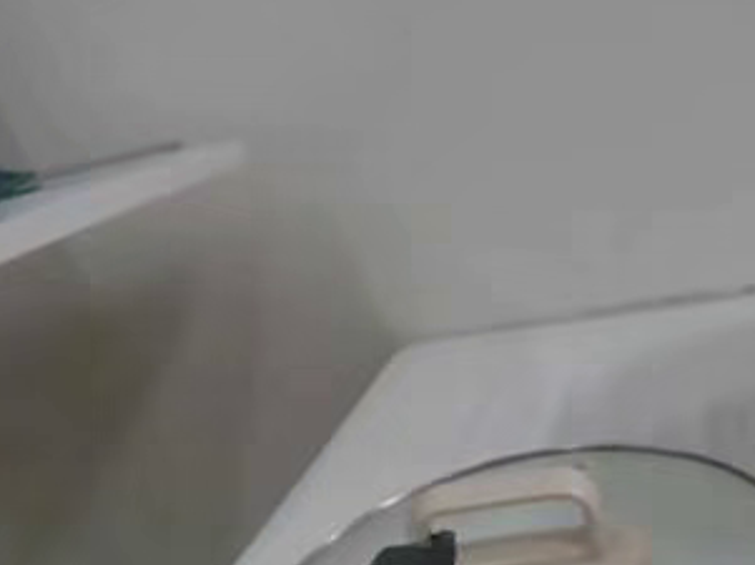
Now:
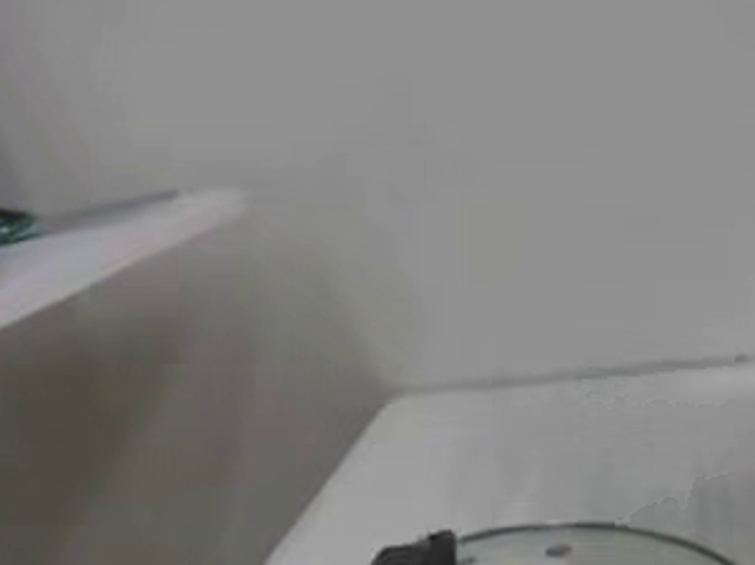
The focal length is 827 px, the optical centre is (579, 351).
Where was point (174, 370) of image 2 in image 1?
[184, 329]
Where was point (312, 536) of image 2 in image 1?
[328, 473]
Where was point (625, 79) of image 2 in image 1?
[621, 8]
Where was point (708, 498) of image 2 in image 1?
[721, 418]
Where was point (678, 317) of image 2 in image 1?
[684, 251]
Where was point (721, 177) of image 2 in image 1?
[722, 105]
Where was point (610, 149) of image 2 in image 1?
[609, 82]
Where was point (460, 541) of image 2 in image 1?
[475, 469]
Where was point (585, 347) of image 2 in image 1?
[592, 286]
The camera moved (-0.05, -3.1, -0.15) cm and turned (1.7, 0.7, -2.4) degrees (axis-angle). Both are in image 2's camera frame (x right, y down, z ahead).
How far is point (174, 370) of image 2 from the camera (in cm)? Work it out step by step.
Match in image 1: (184, 329)
Lens distortion: small
Corrected for the turn = (184, 329) rotated by (-1.7, -0.7, 2.4) degrees = (173, 337)
Shift in y = 337 - 370 = -33 px
Pixels from centre = 337 - 351 = -14 px
Depth = (focal length * move down - pixels from centre * move ahead) / shift = (827 * (-3.1) - (-14) * (-0.15)) / (-33) = (-2563.7 - 2.1) / (-33) = -2565.8 / (-33) = 77.8 cm
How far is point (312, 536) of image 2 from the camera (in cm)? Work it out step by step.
Match in image 1: (328, 473)
Lens distortion: small
Corrected for the turn = (328, 473) rotated by (-1.7, -0.7, 2.4) degrees = (310, 488)
Shift in y = 488 - 536 = -48 px
Pixels from centre = 488 - 351 = 137 px
Depth = (focal length * move down - pixels from centre * move ahead) / shift = (827 * (-3.1) - 137 * (-0.15)) / (-48) = (-2563.7 - (-20.55)) / (-48) = -2543.15 / (-48) = 53.0 cm
